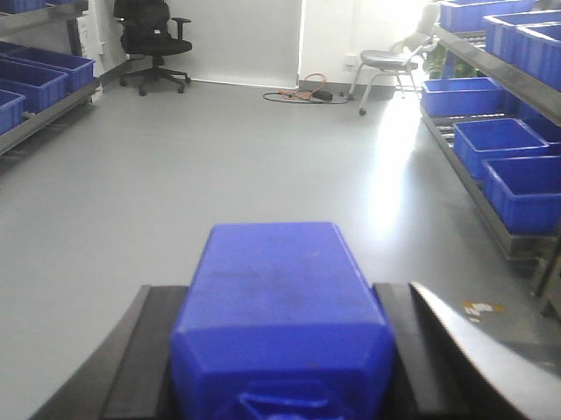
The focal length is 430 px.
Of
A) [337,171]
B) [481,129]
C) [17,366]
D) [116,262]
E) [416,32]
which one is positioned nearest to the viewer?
[17,366]

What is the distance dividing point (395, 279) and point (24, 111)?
2400 mm

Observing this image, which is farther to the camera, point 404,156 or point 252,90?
point 252,90

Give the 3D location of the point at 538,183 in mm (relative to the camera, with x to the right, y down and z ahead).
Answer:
(1126, -52, 1903)

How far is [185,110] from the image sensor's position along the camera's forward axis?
3.615 metres

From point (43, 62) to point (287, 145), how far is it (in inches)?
75.28

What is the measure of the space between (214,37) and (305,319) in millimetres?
4496

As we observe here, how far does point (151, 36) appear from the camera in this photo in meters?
3.893

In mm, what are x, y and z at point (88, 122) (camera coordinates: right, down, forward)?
(-1427, -542, 3261)

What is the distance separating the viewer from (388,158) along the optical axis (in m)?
2.822

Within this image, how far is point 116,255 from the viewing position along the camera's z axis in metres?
1.813

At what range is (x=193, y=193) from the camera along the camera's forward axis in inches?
91.34

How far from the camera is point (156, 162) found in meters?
2.674

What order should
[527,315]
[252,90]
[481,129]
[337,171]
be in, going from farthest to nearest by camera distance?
1. [252,90]
2. [337,171]
3. [481,129]
4. [527,315]

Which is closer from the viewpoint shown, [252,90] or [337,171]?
[337,171]

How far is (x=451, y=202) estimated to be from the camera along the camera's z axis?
2312 mm

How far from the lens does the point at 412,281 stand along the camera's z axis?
171.7 cm

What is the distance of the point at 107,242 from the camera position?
6.217 feet

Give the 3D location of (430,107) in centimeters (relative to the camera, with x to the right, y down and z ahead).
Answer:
(101.1, -59.1, 291.7)

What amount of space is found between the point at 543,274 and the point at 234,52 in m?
3.469

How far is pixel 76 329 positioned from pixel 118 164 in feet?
4.526

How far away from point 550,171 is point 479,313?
75.7 centimetres

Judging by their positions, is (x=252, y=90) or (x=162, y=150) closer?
(x=162, y=150)
